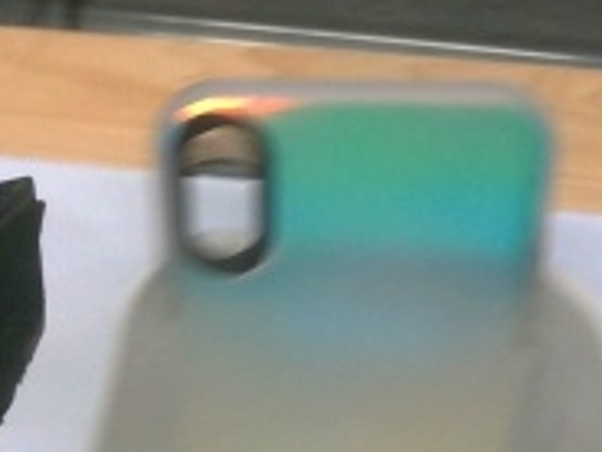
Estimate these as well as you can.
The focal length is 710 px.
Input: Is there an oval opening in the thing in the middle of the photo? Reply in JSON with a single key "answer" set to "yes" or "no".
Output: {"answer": "yes"}
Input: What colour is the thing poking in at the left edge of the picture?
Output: Black
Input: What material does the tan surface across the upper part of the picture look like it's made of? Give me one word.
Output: Wood
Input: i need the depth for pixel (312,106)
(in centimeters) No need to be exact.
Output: Estimated at 12 cm.
